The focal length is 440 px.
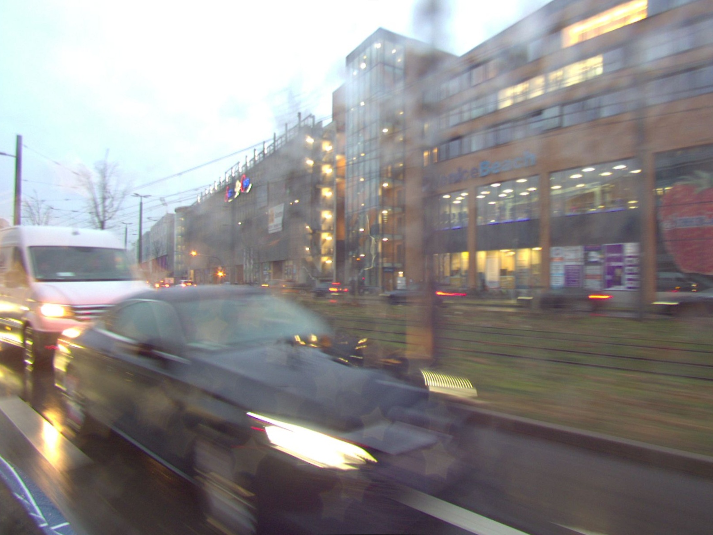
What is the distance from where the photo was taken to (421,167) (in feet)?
19.4

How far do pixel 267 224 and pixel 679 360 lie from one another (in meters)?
69.0

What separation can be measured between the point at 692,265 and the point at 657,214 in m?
4.08

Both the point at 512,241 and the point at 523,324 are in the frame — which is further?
the point at 512,241

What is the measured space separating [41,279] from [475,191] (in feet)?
128

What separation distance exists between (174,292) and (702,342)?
1295 centimetres

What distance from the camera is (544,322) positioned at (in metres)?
16.2

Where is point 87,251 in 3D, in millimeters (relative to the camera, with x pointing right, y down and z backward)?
(-5261, -311, -8986)

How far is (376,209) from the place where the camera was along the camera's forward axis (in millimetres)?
50260

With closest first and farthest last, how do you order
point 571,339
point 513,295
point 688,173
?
1. point 571,339
2. point 688,173
3. point 513,295

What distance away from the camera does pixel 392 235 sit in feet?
165

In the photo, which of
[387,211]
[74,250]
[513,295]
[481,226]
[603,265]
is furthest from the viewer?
[387,211]

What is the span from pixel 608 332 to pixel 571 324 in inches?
67.0

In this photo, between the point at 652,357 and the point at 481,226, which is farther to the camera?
the point at 481,226

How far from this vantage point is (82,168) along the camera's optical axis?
1666cm

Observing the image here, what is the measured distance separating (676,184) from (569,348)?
26.7 meters

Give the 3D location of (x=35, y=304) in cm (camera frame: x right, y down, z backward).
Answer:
(-528, 60, -762)

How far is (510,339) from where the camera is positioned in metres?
12.1

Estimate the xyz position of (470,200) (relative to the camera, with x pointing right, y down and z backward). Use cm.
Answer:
(1108, -630, -4249)

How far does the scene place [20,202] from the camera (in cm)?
2719

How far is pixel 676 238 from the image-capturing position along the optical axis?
29.5 metres

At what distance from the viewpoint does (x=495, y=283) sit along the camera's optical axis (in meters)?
40.3

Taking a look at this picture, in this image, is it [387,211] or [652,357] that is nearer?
[652,357]
